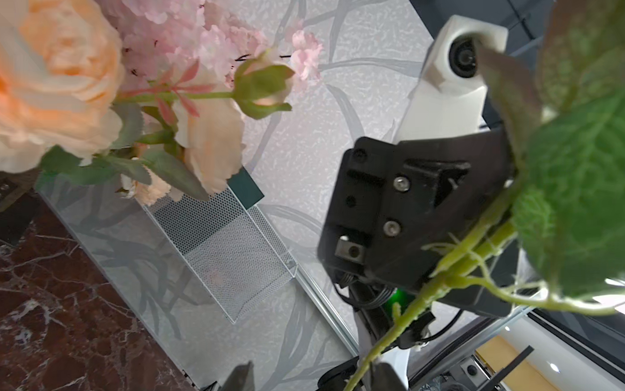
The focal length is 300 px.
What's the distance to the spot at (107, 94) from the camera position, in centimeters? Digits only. 12.4
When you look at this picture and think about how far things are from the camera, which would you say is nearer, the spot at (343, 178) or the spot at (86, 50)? spot at (86, 50)
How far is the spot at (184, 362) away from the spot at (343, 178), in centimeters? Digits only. 84.5
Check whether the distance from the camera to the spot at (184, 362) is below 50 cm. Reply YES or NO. NO.
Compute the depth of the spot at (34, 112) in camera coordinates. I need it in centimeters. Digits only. 10.3
